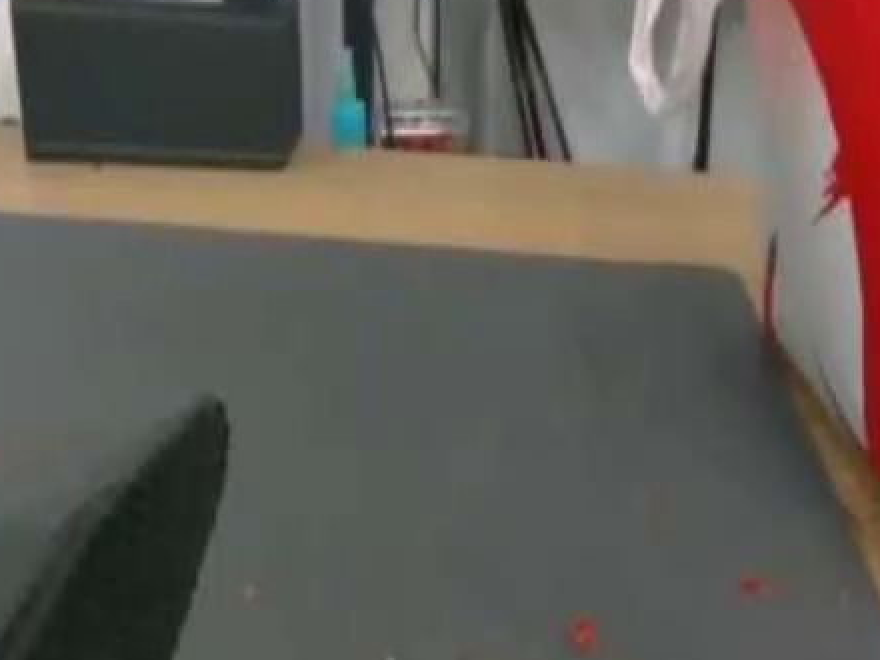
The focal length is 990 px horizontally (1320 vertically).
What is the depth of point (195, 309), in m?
0.533
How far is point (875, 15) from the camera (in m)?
0.321
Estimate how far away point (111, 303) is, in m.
0.528
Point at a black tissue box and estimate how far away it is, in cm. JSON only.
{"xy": [139, 81], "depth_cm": 76.3}
